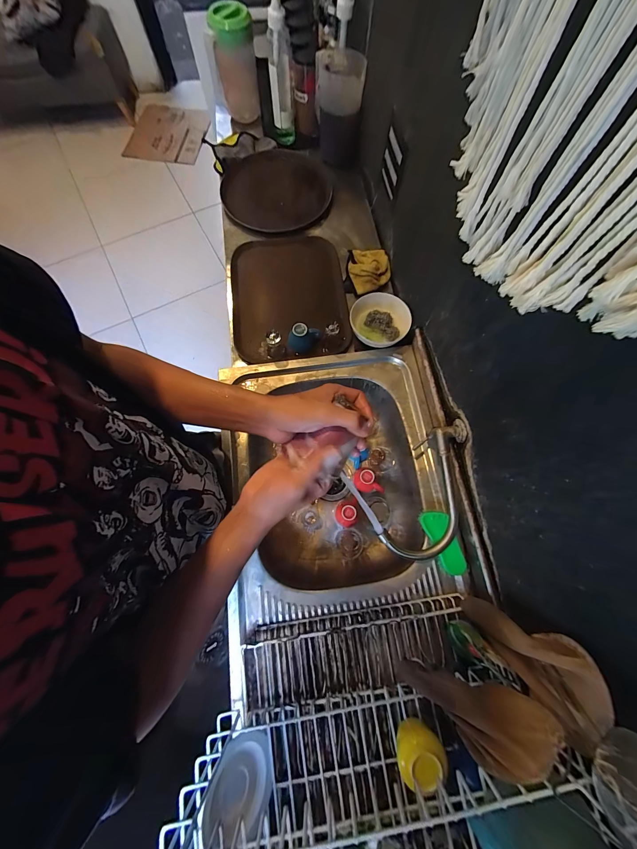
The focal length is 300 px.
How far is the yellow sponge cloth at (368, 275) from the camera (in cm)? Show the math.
Opposite edges: (359, 249), (359, 296)
True span ≈ 13.1 cm
Span in the image = 296 − 249 = 47 px
Distance from the camera = focal length × true span / span in the image = 300 × 13.1 / 47 = 83.6 cm
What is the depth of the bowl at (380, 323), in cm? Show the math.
Opposite edges: (349, 320), (412, 320)
True span ≈ 15.8 cm
Span in the image = 412 − 349 = 63 px
Distance from the camera = focal length × true span / span in the image = 300 × 15.8 / 63 = 75.2 cm
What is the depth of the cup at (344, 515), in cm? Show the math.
Opposite edges: (345, 501), (345, 528)
True span ≈ 6.4 cm
Span in the image = 528 − 501 = 27 px
Distance from the camera = focal length × true span / span in the image = 300 × 6.4 / 27 = 71.1 cm
